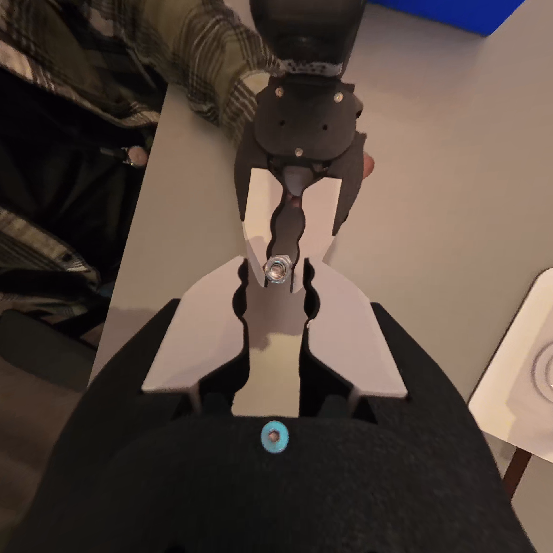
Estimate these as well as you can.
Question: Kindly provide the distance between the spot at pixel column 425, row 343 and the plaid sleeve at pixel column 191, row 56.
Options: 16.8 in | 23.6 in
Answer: 16.8 in

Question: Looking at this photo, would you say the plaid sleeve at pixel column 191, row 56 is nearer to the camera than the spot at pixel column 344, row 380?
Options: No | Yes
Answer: No

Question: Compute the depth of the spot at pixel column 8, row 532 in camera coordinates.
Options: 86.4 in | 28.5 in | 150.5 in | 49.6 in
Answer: 49.6 in

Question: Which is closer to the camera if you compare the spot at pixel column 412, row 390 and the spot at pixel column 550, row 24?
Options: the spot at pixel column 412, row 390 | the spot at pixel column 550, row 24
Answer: the spot at pixel column 412, row 390

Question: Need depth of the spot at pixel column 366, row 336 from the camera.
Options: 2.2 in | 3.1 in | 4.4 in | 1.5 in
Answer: 3.1 in

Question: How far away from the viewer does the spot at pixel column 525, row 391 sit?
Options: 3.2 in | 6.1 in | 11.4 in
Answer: 11.4 in

